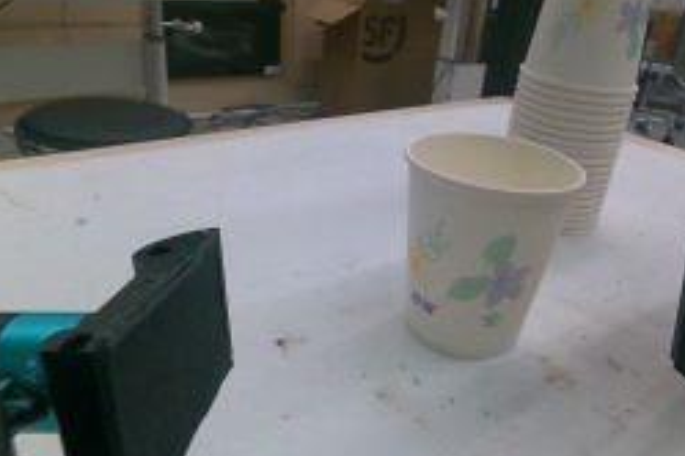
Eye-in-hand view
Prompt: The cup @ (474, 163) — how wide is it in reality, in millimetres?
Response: ~57 mm.

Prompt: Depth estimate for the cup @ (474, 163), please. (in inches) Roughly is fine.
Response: ~11 in.

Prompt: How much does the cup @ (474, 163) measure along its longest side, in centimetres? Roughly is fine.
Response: ~10 cm.

